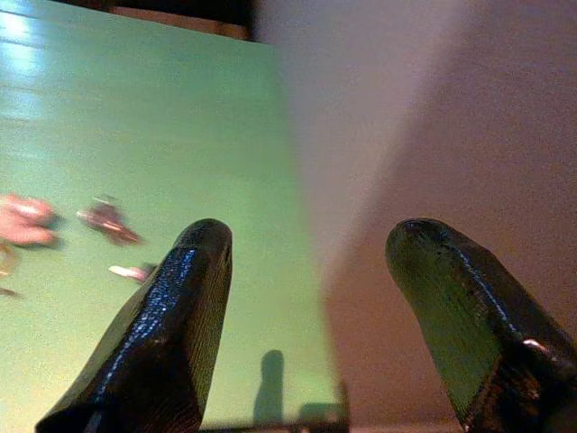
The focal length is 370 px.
The camera sees point (447, 336) at a depth of 7.5 cm.
The depth gap between point (181, 381) and the farther point (183, 180) is 29.5 cm.
Point (136, 317) lies at roughly 6.1 cm from the camera.
The distance from the camera to point (328, 401) comes out to 24.4 cm.
The Euclidean distance from point (183, 180) to point (181, 381) measures 31.3 cm.
Along the camera's viewing axis, point (104, 231) is 29.7 cm out.
Judging by eye, point (44, 262) is 27.0 cm from the camera.
